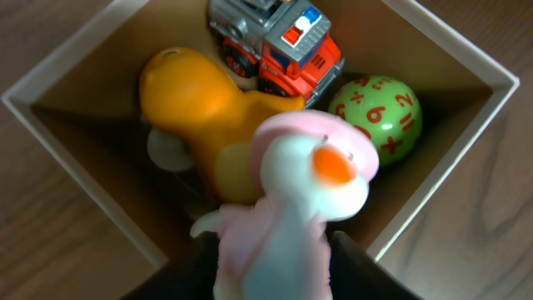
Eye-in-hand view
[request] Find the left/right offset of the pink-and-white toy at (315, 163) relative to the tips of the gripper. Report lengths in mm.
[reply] Looks like 22 mm right.
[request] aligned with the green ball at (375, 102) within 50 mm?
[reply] No
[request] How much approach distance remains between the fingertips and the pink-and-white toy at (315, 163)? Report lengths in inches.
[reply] 1.5 in.
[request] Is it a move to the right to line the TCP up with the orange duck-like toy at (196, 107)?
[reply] No
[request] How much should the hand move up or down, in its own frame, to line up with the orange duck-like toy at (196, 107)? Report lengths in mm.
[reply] It's 22 mm up in the gripper's frame.
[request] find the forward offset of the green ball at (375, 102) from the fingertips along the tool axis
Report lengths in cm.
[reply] About 10.1 cm.
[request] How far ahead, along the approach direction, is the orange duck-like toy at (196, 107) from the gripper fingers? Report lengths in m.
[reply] Something like 0.093 m.
